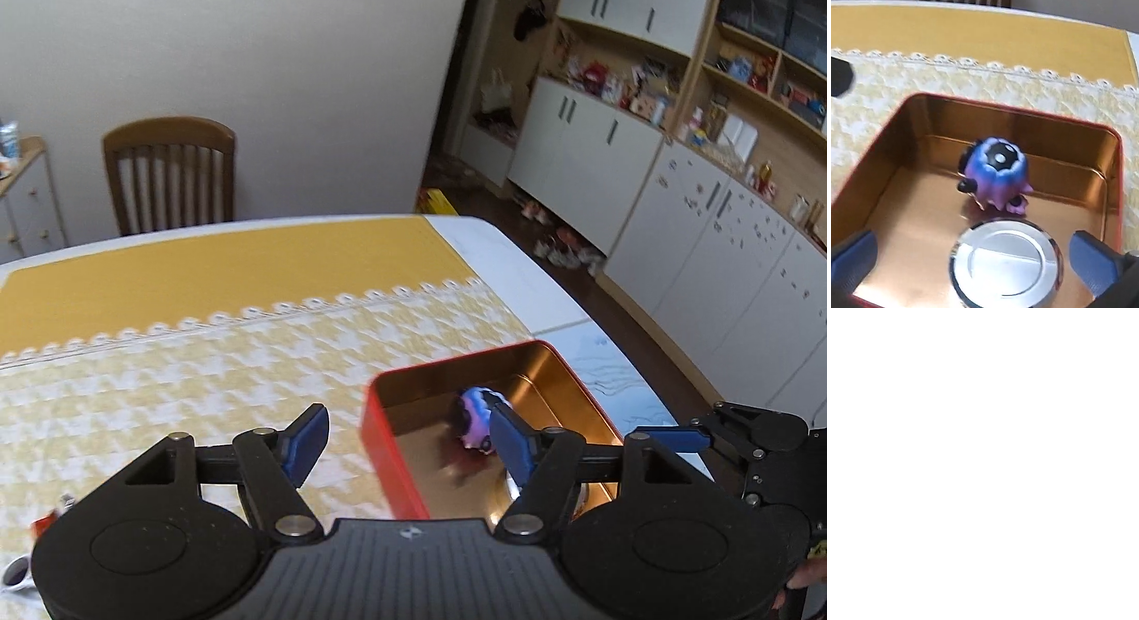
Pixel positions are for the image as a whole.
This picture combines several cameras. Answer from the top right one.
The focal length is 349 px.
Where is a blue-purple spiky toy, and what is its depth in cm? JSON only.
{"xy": [997, 173], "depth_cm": 24.5}
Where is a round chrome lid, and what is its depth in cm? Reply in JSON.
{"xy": [1006, 265], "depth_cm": 21.7}
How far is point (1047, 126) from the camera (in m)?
0.281
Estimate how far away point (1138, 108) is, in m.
0.375
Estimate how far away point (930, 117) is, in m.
0.314
